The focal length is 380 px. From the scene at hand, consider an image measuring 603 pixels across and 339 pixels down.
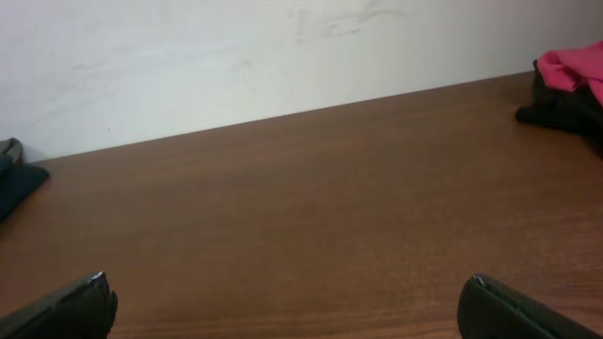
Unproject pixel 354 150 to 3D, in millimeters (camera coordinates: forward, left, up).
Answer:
(485, -67, 25)

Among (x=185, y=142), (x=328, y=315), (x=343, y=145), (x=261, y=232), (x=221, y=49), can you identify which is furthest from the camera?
(x=185, y=142)

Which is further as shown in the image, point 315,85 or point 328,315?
point 315,85

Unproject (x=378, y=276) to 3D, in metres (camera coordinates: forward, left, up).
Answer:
(0.311, -0.062, -0.087)

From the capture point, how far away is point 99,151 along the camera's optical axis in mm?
642

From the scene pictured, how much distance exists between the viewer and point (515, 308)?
7.7cm

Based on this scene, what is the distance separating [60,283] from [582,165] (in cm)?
53.8

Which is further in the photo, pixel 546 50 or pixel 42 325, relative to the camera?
pixel 546 50

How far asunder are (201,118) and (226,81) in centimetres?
8.0

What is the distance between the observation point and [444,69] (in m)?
0.591

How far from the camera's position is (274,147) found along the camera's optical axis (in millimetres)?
535

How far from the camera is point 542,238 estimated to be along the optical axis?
31.4 cm

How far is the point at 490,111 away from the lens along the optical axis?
50.8 cm

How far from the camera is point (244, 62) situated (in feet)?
1.899

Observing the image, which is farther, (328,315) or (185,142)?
(185,142)

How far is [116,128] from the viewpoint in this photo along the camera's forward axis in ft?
2.071

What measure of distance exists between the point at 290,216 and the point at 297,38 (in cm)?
29.7

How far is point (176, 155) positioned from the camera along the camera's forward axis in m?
0.572

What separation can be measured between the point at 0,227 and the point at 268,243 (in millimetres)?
389

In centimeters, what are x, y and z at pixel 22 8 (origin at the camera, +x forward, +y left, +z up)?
(52.8, 41.7, 24.1)

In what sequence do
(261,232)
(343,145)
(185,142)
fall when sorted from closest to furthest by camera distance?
1. (261,232)
2. (343,145)
3. (185,142)

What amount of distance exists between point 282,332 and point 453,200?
207 millimetres

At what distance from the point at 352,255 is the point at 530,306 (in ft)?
0.865
